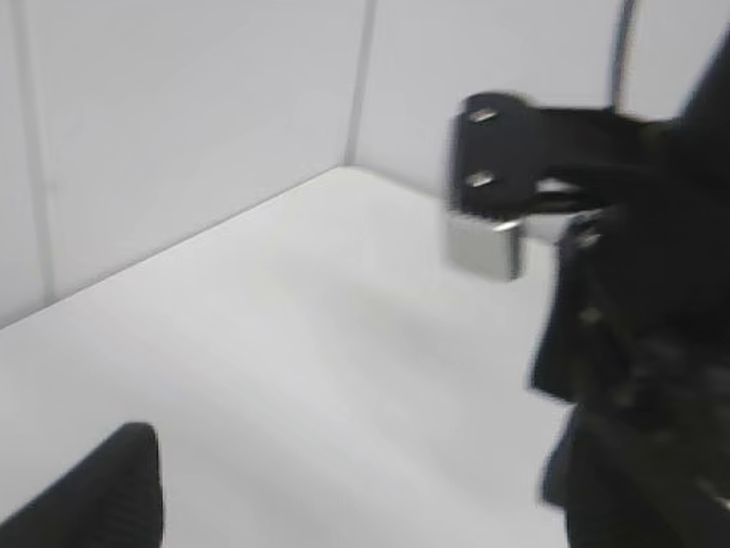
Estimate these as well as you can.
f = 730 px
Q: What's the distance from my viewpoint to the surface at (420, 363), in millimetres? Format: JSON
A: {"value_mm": 556}
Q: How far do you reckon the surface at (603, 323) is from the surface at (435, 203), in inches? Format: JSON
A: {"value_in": 21.6}
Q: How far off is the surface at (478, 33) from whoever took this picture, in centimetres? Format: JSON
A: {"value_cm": 71.1}
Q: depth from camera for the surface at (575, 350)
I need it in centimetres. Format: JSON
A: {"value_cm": 27.2}
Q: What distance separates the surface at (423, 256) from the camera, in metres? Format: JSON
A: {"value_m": 0.698}
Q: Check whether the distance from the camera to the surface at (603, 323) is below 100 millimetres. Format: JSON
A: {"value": false}
